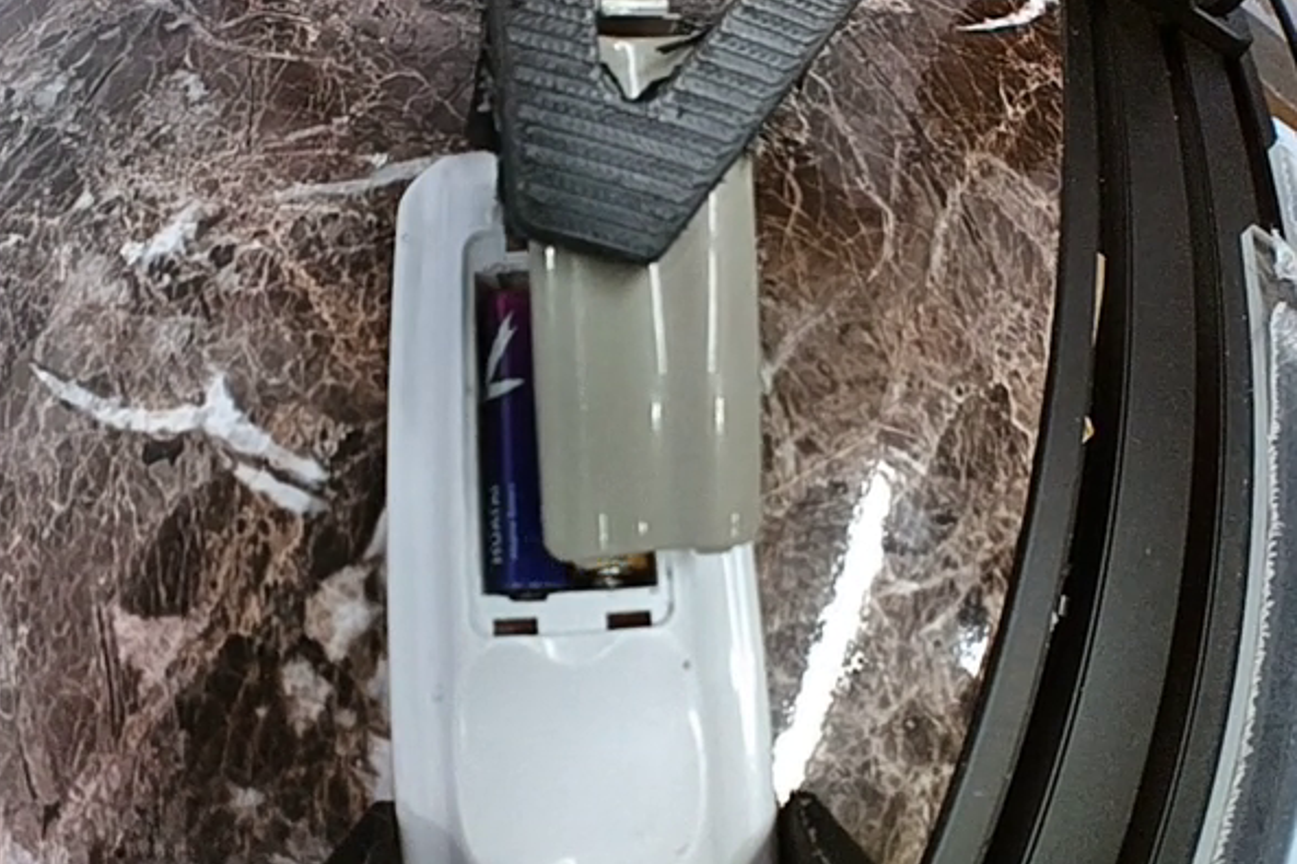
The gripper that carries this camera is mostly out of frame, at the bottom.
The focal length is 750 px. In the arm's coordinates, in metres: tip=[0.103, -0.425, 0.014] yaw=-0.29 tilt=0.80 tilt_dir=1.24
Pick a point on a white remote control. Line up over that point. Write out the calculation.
White remote control: at (587, 786)
Going straight down, the gripper lands at: (596, 836)
Gap right in the picture ~ -0.001 m
Gap up in the picture ~ 0.008 m
Picture right, in the arm's axes = (cos(yaw), sin(yaw)) = (cos(-0.29), sin(-0.29)) = (0.958, -0.286)
Picture up, in the arm's axes = (-sin(yaw), cos(yaw)) = (0.286, 0.958)
Move = gap right * picture right + gap up * picture up = -0.001 * (0.958, -0.286) + 0.008 * (0.286, 0.958) = (0.001, 0.008) m
Target = tip + move = (0.103, -0.425) + (0.001, 0.008) = (0.104, -0.417) m
Length of the move = sqrt(0.001**2 + 0.008**2) = 0.008 m
Lined up before moving (within 0.02 m)? 0.008 < 0.02, so yes
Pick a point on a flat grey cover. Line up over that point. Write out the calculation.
Flat grey cover: at (641, 403)
Going straight down, the gripper lands at: (596, 836)
Gap right in the picture ~ 0.005 m
Gap up in the picture ~ 0.046 m
Picture right, in the arm's axes = (cos(yaw), sin(yaw)) = (cos(-0.29), sin(-0.29)) = (0.958, -0.286)
Picture up, in the arm's axes = (-sin(yaw), cos(yaw)) = (0.286, 0.958)
Move = gap right * picture right + gap up * picture up = 0.005 * (0.958, -0.286) + 0.046 * (0.286, 0.958) = (0.018, 0.043) m
Target = tip + move = (0.103, -0.425) + (0.018, 0.043) = (0.121, -0.382) m
Length of the move = sqrt(0.018**2 + 0.043**2) = 0.047 m
Lined up before moving (within 0.02 m)? 0.047 >= 0.02, so no
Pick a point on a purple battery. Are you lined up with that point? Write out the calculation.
Purple battery: at (512, 458)
Going straight down, the gripper lands at: (596, 836)
Gap right in the picture ~ -0.010 m
Gap up in the picture ~ 0.049 m
Picture right, in the arm's axes = (cos(yaw), sin(yaw)) = (cos(-0.29), sin(-0.29)) = (0.958, -0.286)
Picture up, in the arm's axes = (-sin(yaw), cos(yaw)) = (0.286, 0.958)
Move = gap right * picture right + gap up * picture up = -0.010 * (0.958, -0.286) + 0.049 * (0.286, 0.958) = (0.004, 0.050) m
Target = tip + move = (0.103, -0.425) + (0.004, 0.050) = (0.107, -0.375) m
Length of the move = sqrt(0.004**2 + 0.050**2) = 0.050 m
Lined up (within 0.02 m)? 0.050 >= 0.02, so no
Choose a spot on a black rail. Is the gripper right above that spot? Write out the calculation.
Black rail: at (1144, 458)
Going straight down, the gripper lands at: (596, 836)
Gap right in the picture ~ 0.108 m
Gap up in the picture ~ 0.053 m
Picture right, in the arm's axes = (cos(yaw), sin(yaw)) = (cos(-0.29), sin(-0.29)) = (0.958, -0.286)
Picture up, in the arm's axes = (-sin(yaw), cos(yaw)) = (0.286, 0.958)
Move = gap right * picture right + gap up * picture up = 0.108 * (0.958, -0.286) + 0.053 * (0.286, 0.958) = (0.119, 0.020) m
Target = tip + move = (0.103, -0.425) + (0.119, 0.020) = (0.222, -0.405) m
Length of the move = sqrt(0.119**2 + 0.020**2) = 0.121 m
Lined up (within 0.02 m)? 0.121 >= 0.02, so no
